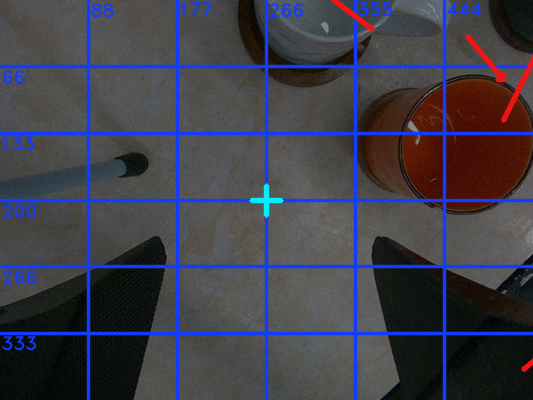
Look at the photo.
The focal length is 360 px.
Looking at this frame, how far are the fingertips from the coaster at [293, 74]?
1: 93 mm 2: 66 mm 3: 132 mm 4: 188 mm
4

